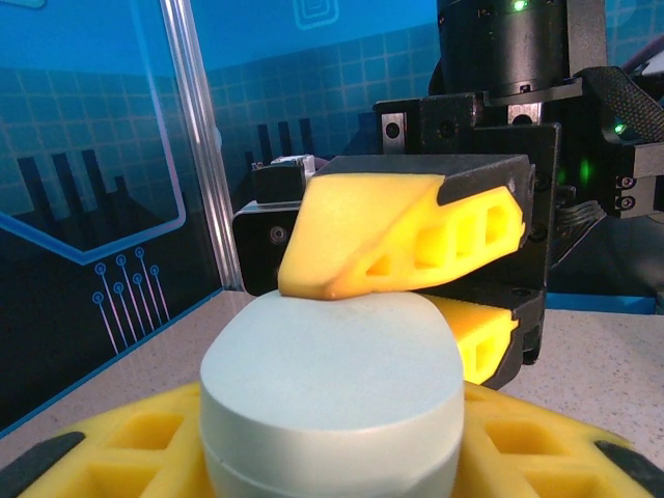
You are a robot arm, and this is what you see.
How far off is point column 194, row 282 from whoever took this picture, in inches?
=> 30.6 in
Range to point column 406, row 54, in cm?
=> 60.1 cm
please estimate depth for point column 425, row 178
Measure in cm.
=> 8.6 cm
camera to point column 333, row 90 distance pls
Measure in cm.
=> 66.1 cm
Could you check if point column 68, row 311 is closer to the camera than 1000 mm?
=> yes
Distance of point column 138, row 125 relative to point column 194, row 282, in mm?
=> 298 mm
